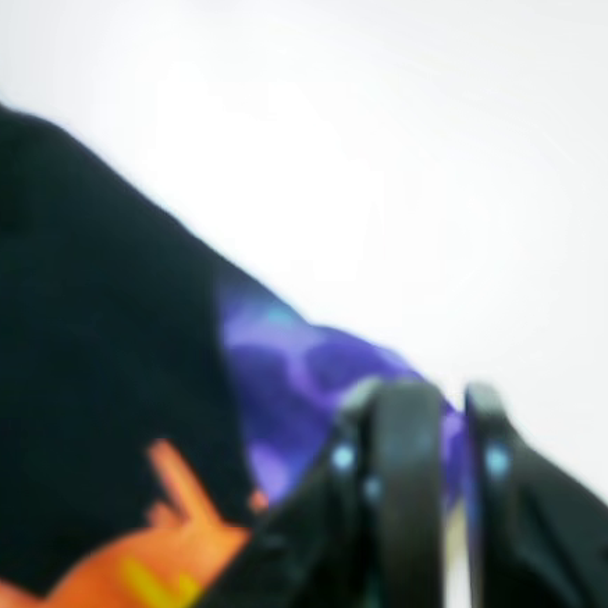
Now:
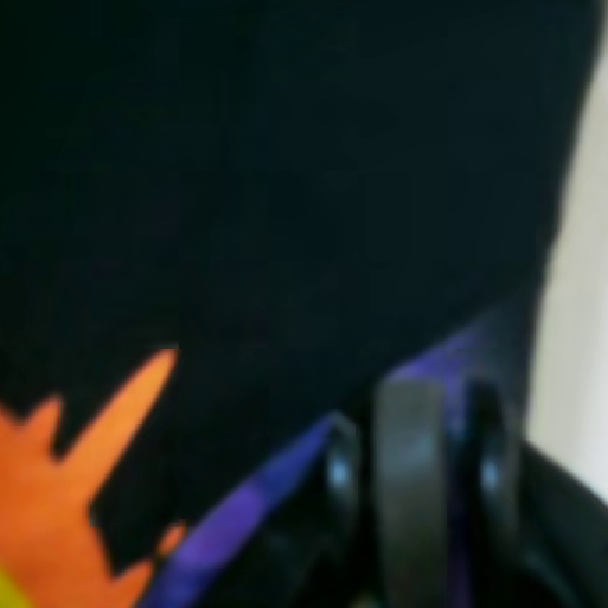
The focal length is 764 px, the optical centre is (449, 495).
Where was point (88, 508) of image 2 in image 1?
out of view
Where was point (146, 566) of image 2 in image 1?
out of view
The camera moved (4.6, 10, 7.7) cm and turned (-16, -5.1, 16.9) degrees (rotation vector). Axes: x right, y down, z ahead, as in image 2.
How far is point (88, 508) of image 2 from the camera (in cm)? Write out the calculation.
In image 1: out of view, so can't triangulate
Depth by eye ≈ 13.9 cm
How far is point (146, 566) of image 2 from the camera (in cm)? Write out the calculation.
In image 1: out of view, so can't triangulate
Depth by eye ≈ 13.9 cm
